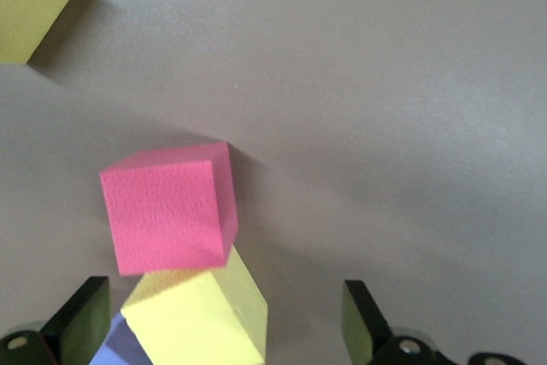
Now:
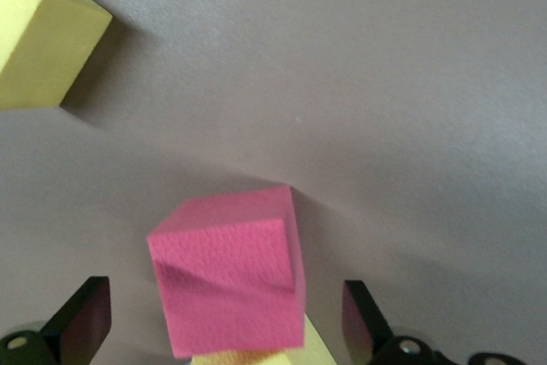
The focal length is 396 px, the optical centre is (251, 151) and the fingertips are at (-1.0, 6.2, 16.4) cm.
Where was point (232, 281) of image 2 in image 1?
[169, 211]
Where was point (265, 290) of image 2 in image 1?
[195, 218]
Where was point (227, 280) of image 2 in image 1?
[165, 210]
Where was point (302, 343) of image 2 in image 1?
[224, 263]
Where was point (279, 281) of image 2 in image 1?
[207, 211]
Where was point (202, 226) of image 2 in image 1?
[146, 166]
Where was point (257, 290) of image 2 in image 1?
[189, 218]
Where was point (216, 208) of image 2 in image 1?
[161, 155]
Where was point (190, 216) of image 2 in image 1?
[139, 160]
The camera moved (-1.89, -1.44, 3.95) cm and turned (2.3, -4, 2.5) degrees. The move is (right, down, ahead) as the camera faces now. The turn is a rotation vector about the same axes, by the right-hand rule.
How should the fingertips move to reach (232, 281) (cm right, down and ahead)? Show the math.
Match in image 1: (169, 211)
Lens distortion: small
Corrected for the turn = (169, 211) rotated by (-2.3, 4, -2.5) degrees = (200, 229)
Disparity in y = 229 - 281 = -52 px
Pixels from centre = 229 - 151 = 78 px
Depth = (focal length * move down - pixels from centre * move ahead) / disparity = (396 * (-1.44) - 78 * 3.95) / (-52) = (-570.24 - 308.1) / (-52) = -878.34 / (-52) = 16.9 cm
Right of the camera = (x - centre x) * depth / focal length = (232 - 251) * 16.9 / 396 = -0.8 cm
Down from the camera = (y - centre y) * depth / focal length = (281 - 151) * 16.9 / 396 = 5.5 cm
Offset = (right, down, depth) - fingertips = (-0.8, 5.5, 16.9) - (-1.0, 6.2, 16.4) = (0.2, -0.7, 0.5) cm
Between the fingers? maybe
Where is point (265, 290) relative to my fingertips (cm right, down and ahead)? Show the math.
Match in image 1: (195, 218)
Lens distortion: small
Corrected for the turn = (195, 218) rotated by (-2.3, 4, -2.5) degrees = (226, 236)
Disparity in y = 236 - 290 = -54 px
Pixels from centre = 236 - 151 = 85 px
Depth = (focal length * move down - pixels from centre * move ahead) / disparity = (396 * (-1.44) - 85 * 3.95) / (-54) = (-570.24 - 335.75) / (-54) = -905.99 / (-54) = 16.8 cm
Right of the camera = (x - centre x) * depth / focal length = (265 - 251) * 16.8 / 396 = 0.6 cm
Down from the camera = (y - centre y) * depth / focal length = (290 - 151) * 16.8 / 396 = 5.9 cm
Offset = (right, down, depth) - fingertips = (0.6, 5.9, 16.8) - (-1.0, 6.2, 16.4) = (1.6, -0.3, 0.4) cm
Between the fingers? yes
